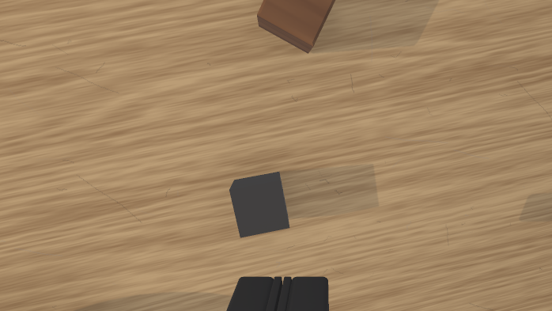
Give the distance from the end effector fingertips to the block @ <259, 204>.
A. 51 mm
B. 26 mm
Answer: A
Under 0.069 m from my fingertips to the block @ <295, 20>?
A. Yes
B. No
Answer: B
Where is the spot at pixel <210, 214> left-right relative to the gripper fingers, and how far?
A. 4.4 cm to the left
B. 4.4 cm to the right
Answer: A
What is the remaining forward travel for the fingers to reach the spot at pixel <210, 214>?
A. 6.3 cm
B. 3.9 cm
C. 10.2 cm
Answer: A
